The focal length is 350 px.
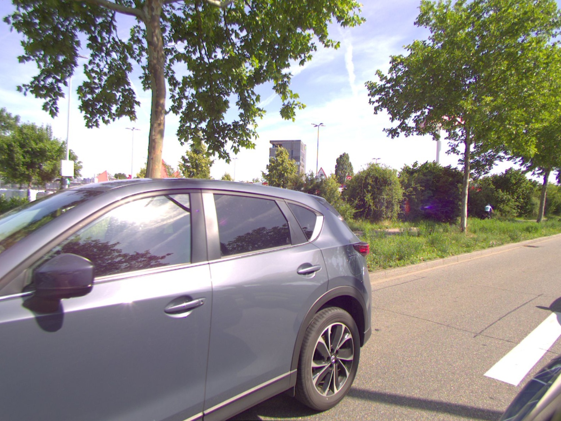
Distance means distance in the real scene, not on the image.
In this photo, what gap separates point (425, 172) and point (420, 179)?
433 cm

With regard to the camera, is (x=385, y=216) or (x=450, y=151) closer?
(x=450, y=151)

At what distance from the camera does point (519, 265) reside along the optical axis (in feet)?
31.8

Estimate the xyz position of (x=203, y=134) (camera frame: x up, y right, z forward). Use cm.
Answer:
(180, -190, 842)

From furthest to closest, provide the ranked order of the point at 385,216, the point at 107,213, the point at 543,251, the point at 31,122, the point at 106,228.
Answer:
the point at 31,122 → the point at 385,216 → the point at 543,251 → the point at 107,213 → the point at 106,228

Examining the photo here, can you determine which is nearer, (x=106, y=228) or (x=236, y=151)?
(x=106, y=228)

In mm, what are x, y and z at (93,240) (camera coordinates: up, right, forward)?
(-247, -1627, 2947)

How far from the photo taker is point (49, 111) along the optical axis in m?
7.19

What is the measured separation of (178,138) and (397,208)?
56.2 feet

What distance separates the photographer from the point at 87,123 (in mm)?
8510

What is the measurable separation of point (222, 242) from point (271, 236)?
767 mm

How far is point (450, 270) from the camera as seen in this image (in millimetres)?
8649

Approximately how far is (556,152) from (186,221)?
88.0ft

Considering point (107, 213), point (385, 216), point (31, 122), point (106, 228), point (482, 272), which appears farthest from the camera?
point (31, 122)

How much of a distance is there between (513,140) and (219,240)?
1781 cm

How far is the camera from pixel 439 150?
76.7 m

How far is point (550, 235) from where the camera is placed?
18496mm

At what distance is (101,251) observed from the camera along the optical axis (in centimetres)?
292

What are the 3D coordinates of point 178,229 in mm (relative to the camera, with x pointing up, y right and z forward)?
(-125, -686, 2308)

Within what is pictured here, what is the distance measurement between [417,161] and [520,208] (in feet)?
80.8

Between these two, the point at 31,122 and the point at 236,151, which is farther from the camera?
the point at 31,122

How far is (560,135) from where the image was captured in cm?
2380

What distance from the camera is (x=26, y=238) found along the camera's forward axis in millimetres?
2478
